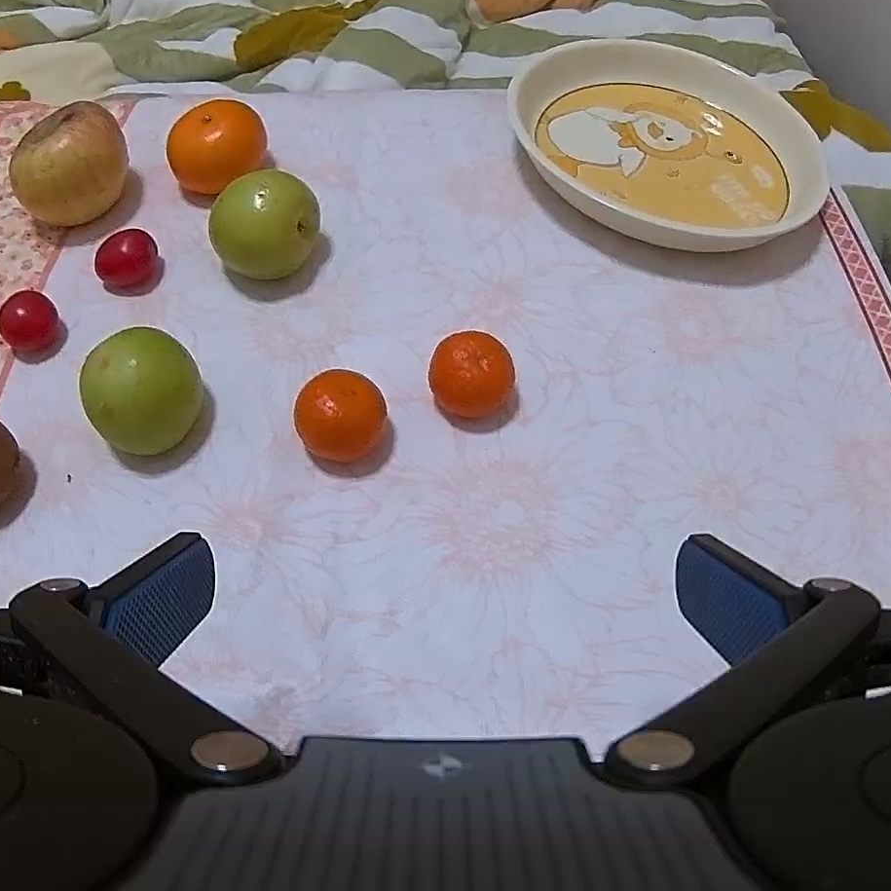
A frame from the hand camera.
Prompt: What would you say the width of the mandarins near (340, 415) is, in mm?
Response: Around 37 mm, I'd say.

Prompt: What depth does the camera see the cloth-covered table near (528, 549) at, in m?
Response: I'd say 0.278 m.

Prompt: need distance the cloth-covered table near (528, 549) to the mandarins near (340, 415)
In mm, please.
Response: Looks like 90 mm.

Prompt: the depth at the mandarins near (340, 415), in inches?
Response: 11.0 in from the camera.

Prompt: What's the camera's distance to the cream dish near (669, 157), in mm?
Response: The cream dish near (669, 157) sits about 420 mm away.

